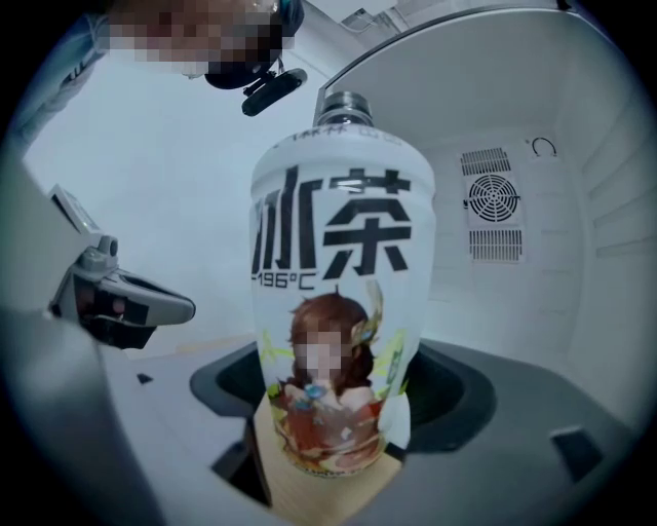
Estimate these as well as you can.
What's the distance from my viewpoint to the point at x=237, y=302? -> Depth: 46.3 cm.
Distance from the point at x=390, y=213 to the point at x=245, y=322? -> ~58.3 cm
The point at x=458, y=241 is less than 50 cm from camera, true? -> Yep
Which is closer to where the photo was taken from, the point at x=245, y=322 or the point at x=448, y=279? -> The point at x=448, y=279 is closer.
